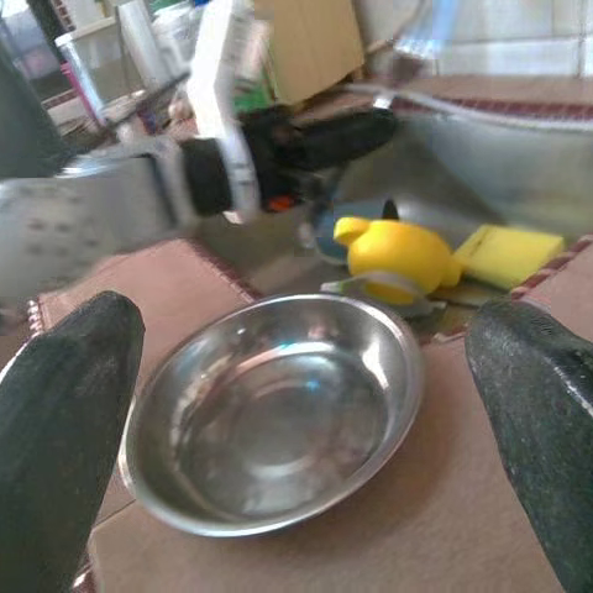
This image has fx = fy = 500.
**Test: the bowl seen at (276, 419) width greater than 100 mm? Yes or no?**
yes

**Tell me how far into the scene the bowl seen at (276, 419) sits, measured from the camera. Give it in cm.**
Estimated at 25.3 cm.

